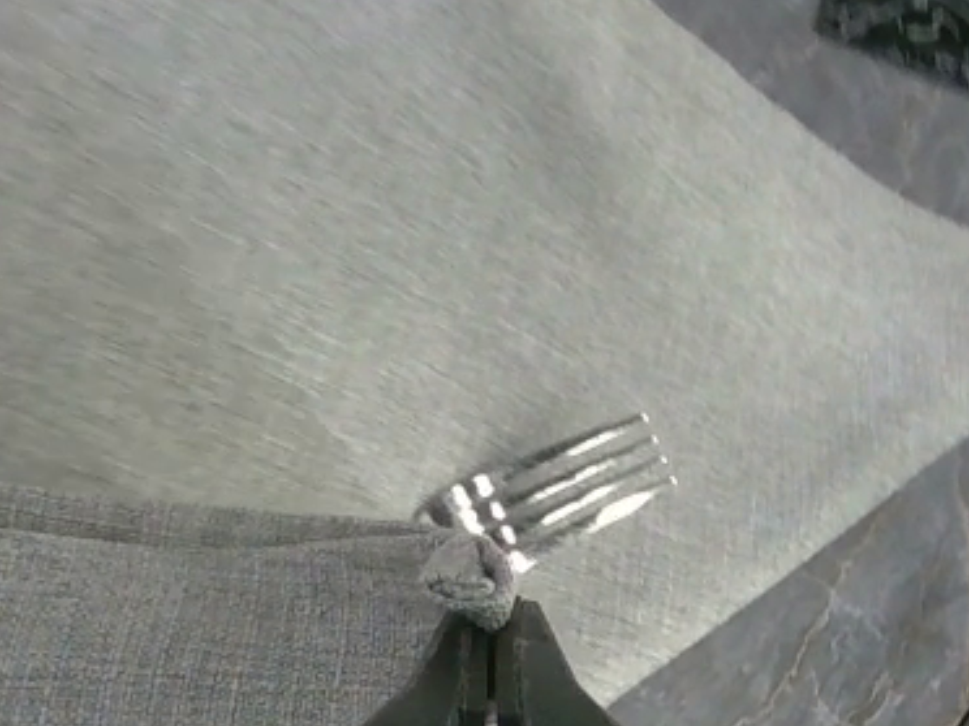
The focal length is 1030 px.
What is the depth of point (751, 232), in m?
0.32
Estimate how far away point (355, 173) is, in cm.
24.7
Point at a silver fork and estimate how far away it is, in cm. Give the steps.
Pixel: (587, 482)
Edge pixels: (527, 457), (569, 541)
Size in the image = √((569 − 527)² + (541 − 457)²) = 94 px
Physical size ≈ 2.5 cm
Distance = focal length × physical size ÷ size in the image = 1030 × 2.5 ÷ 94 = 27.4 cm
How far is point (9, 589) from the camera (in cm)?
18.8
